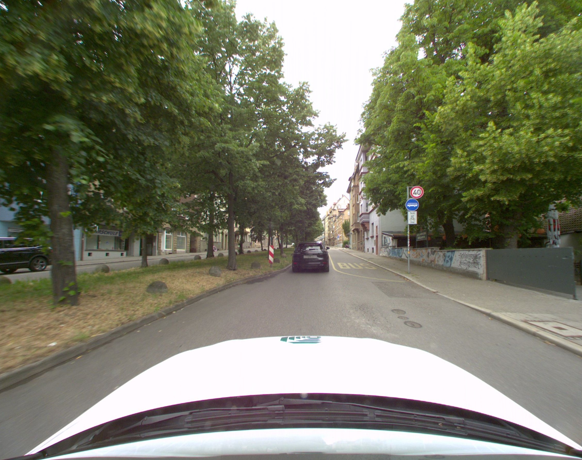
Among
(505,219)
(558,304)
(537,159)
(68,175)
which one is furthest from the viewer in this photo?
(505,219)

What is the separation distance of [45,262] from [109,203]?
11.1 metres

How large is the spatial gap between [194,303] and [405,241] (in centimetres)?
2152

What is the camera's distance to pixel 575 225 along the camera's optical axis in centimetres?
2200

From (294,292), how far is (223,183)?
20.9 feet

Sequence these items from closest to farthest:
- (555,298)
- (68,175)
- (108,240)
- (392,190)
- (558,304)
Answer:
(68,175)
(558,304)
(555,298)
(392,190)
(108,240)

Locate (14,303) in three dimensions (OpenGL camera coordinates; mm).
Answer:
(-5505, -1460, -5067)

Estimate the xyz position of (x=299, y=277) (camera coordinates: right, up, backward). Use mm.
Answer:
(423, -2130, -11230)

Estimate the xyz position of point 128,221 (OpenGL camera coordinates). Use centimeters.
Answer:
(-422, 21, -663)

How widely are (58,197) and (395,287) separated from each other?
945 cm

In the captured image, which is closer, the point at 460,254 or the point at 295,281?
the point at 295,281

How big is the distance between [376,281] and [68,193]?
967 centimetres

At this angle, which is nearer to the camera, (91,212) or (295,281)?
(91,212)

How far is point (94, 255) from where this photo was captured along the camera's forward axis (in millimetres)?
20966

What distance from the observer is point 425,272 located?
1194cm

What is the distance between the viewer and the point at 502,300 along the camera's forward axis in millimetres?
6242

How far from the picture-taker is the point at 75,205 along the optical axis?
16.2ft

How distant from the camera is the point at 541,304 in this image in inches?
225

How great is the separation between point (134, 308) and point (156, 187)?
263 centimetres

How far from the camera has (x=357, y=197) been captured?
43039mm

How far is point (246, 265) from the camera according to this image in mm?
14209

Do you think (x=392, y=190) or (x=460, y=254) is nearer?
(x=460, y=254)

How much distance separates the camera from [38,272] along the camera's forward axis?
40.9 ft
